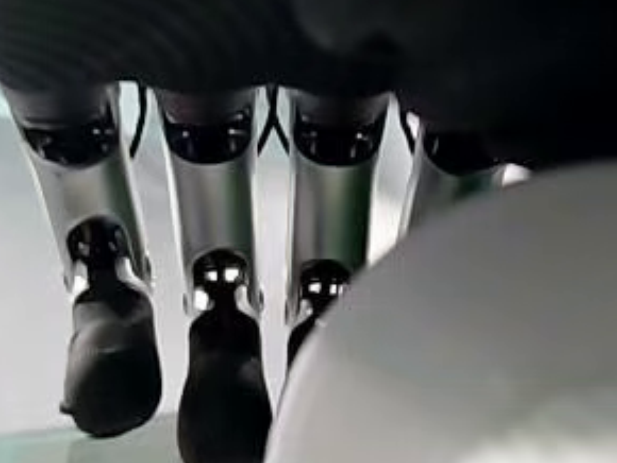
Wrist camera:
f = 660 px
(1) How far is point (413, 300) from me, looking through this camera?
Solution: 78 mm
(2) Given point (322, 22) and point (186, 219), return the one closer to the camera.
Solution: Point (322, 22)
(3) How far apart, point to point, are point (413, 300) and point (45, 151)?
Solution: 79 mm
(4) Along the viewing direction, how far away is point (203, 187)?
Solution: 133 mm
(5) Estimate the distance between the camera and point (45, 151).
Solution: 124 mm
(6) In the actual world, point (194, 7) is how far from point (203, 187)?
Solution: 71 mm
(7) Say the depth of point (109, 260).
Solution: 135 mm
